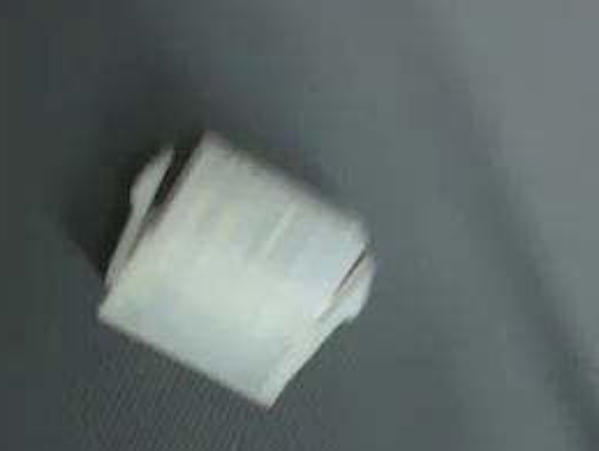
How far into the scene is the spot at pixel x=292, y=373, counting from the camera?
That's 18 centimeters.
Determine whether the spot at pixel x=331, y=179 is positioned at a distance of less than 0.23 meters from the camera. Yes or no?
Yes.
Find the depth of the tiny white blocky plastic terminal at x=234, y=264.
Maybe 16 centimeters.
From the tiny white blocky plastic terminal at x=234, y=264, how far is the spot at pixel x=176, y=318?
That's roughly 1 centimeter.
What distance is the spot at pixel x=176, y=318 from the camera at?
The depth is 17 centimeters.
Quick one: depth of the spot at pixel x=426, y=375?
Looks like 19 centimeters.
